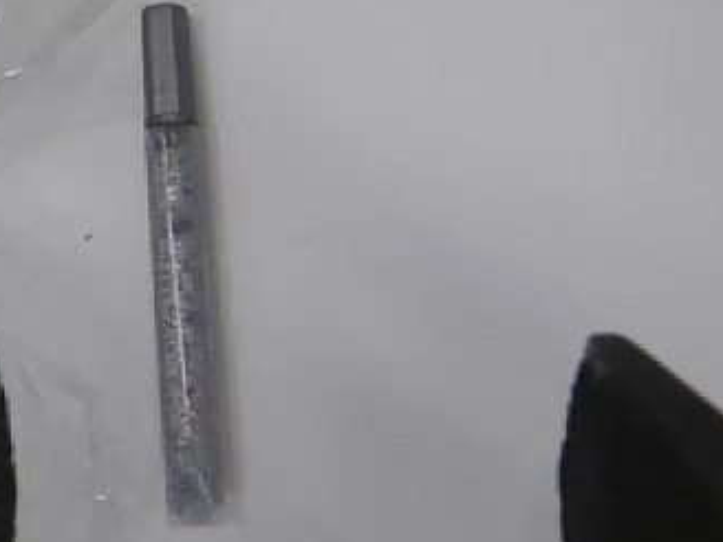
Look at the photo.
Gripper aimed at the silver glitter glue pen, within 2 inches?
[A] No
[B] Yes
A
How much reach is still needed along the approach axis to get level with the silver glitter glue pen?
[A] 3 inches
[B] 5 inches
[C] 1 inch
B
